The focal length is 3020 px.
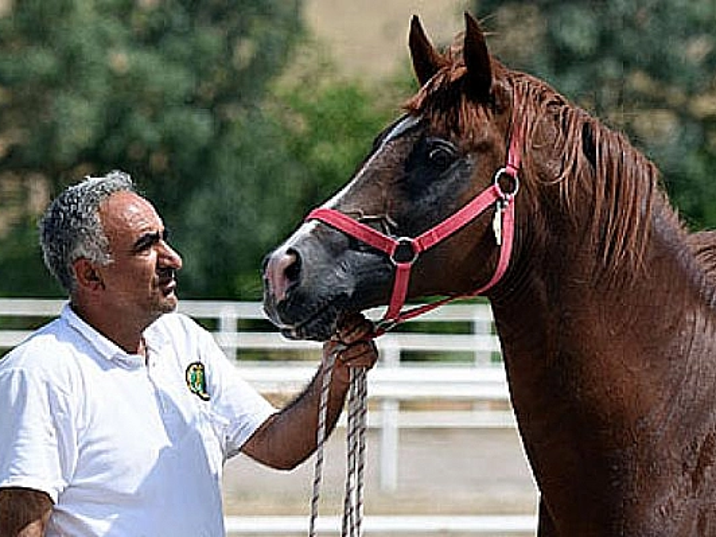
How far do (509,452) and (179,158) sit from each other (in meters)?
19.3

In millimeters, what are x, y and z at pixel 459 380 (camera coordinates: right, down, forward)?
(499, 549, 14839)

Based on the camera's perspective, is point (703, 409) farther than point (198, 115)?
No

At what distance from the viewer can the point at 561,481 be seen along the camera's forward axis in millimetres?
6690

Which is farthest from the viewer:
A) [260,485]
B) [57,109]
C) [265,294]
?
[57,109]

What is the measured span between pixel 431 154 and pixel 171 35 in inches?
1624

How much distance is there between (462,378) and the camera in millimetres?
14839

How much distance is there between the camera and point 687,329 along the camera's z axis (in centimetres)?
677

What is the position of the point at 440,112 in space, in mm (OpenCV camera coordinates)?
(180, -340, 6569)

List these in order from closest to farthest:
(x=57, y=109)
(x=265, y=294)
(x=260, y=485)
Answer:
1. (x=265, y=294)
2. (x=260, y=485)
3. (x=57, y=109)

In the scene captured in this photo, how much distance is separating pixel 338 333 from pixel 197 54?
133 ft

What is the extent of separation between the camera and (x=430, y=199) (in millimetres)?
6534

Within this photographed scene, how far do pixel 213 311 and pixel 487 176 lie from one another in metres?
26.8

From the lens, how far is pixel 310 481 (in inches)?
804

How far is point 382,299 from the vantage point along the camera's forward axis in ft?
21.8

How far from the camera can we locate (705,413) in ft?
21.8

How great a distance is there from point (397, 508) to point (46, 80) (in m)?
28.5

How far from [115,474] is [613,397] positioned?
116 cm

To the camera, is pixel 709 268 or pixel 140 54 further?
pixel 140 54

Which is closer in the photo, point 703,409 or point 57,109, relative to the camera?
point 703,409

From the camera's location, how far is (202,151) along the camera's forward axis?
1821 inches

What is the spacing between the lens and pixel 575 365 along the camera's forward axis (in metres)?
6.62

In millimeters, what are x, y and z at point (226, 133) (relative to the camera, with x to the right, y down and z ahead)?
(-2050, -2102, 47150)
